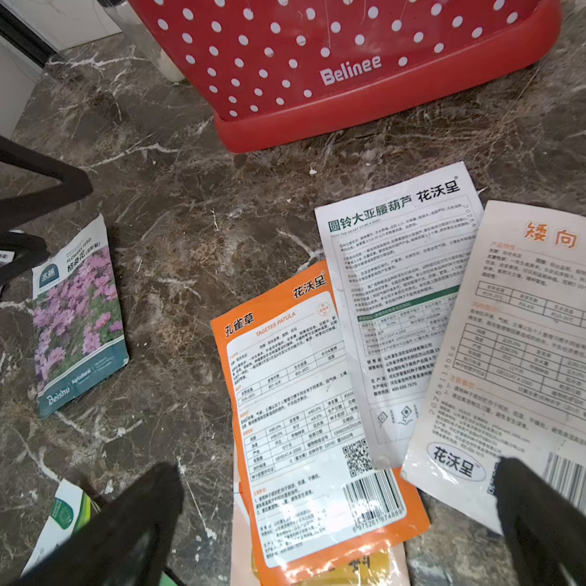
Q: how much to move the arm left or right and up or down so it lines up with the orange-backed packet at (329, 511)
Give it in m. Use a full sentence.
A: For a straight-on approach to the orange-backed packet at (329, 511), shift the end effector 0.00 m left and 0.11 m down.
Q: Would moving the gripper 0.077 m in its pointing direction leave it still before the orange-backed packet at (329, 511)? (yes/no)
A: No.
